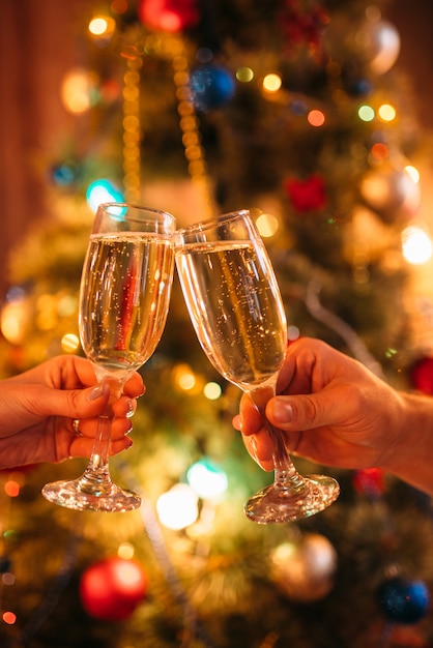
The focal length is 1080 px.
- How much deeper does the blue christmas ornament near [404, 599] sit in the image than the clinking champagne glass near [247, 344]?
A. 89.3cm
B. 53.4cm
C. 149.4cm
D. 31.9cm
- D
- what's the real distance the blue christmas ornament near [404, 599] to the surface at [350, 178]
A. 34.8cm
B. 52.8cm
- B
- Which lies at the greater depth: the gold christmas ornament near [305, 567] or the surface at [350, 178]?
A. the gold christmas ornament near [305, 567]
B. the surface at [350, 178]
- B
